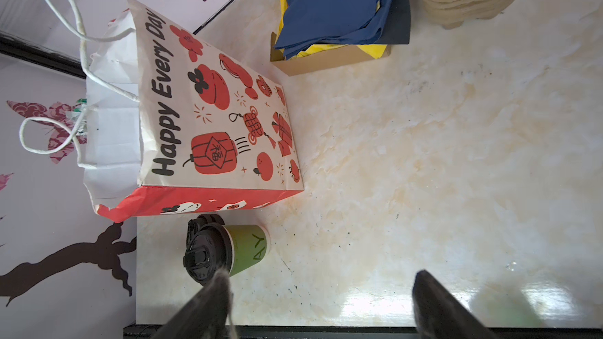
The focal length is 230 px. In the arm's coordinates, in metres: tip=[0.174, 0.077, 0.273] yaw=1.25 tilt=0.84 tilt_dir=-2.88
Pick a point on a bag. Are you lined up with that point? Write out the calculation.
Bag: at (177, 157)
Going straight down, the gripper lands at: (418, 227)
Error right in the image: about -0.170 m
Error up in the image: about 0.072 m
Image right, in the arm's axes = (cos(yaw), sin(yaw)) = (cos(1.25), sin(1.25)) = (0.315, 0.949)
Image up, in the arm's axes = (-sin(yaw), cos(yaw)) = (-0.949, 0.315)
Move = error right * image right + error up * image up = -0.170 * (0.315, 0.949) + 0.072 * (-0.949, 0.315) = (-0.122, -0.139) m
Target = tip + move = (0.174, 0.077) + (-0.122, -0.139) = (0.052, -0.062) m
Length of the move = sqrt((-0.122)^2 + (-0.139)^2) = 0.185 m
Lined up (within 0.02 m)? 0.185 >= 0.02, so no
